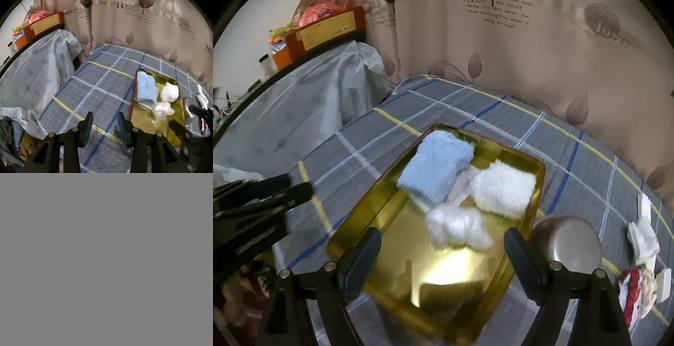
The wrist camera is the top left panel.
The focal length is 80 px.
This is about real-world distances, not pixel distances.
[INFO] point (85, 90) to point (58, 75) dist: 465 millimetres.
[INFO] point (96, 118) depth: 210 millimetres.
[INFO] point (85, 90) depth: 266 millimetres.
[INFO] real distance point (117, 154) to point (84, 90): 216 millimetres.
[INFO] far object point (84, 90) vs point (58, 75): Point (58, 75).
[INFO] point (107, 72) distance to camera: 312 millimetres.
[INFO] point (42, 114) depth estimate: 213 millimetres.
